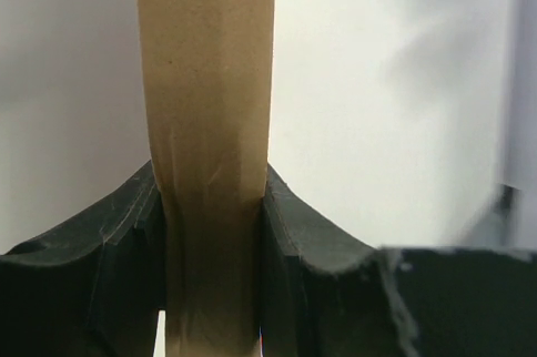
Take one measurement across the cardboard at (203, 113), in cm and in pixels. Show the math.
True size ≈ 2.8 cm
Opposite edges: (148, 113), (269, 113)
Size in the image = 269 − 148 = 121 px
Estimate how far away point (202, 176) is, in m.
0.103
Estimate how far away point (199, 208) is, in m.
0.106
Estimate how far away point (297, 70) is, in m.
0.329
